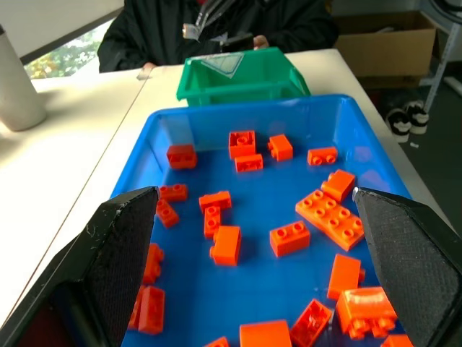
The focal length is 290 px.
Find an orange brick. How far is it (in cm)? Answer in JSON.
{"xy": [289, 238], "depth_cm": 23.2}
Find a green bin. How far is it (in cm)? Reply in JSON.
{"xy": [262, 74], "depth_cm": 43.4}
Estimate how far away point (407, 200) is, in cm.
7.9
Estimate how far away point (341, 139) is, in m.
0.324
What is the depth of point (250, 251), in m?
0.246
